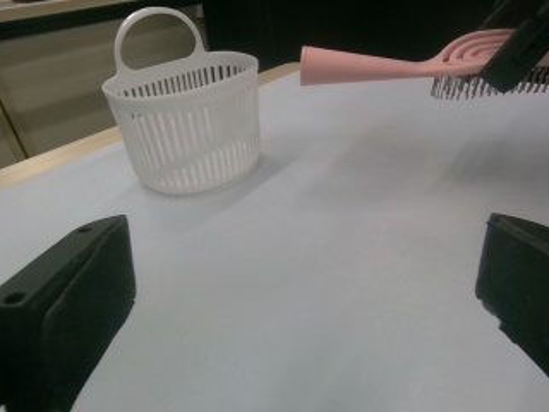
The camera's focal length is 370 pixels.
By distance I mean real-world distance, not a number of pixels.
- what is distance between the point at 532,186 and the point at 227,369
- 292 mm
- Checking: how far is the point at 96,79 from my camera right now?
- 1399 mm
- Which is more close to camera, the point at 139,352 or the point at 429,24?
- the point at 139,352
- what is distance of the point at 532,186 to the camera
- 318 mm
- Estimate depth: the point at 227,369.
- 193 mm
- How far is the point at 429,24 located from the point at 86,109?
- 1219 mm
